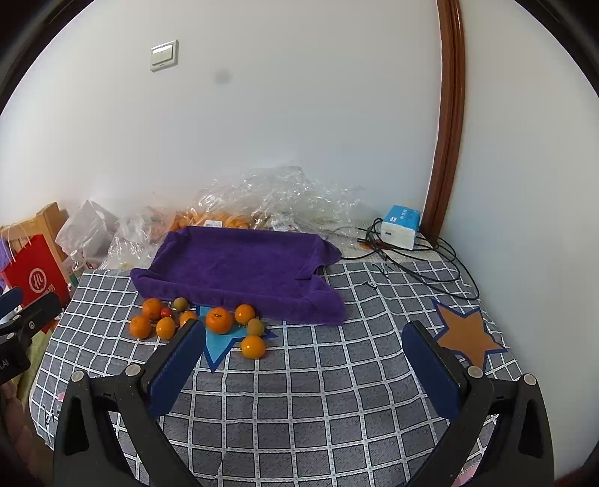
Q: Work out whether point (x=460, y=304) or point (x=259, y=446) is the more distant one.
A) point (x=259, y=446) B) point (x=460, y=304)
A: B)
Q: Measure how far point (x=289, y=341) and point (x=228, y=351) are from each other.
A) 151 millimetres B) 92 millimetres C) 249 millimetres D) 409 millimetres
A: B)
Q: What distance is point (x=396, y=244) from the camera at?
A) 541 millimetres B) 1608 millimetres C) 2771 millimetres D) 933 millimetres
A: A)
Q: Kindly provide the distance between point (x=252, y=127) and point (x=259, y=446).
A) 2150 millimetres B) 646 millimetres C) 354 millimetres D) 1179 millimetres
A: B)
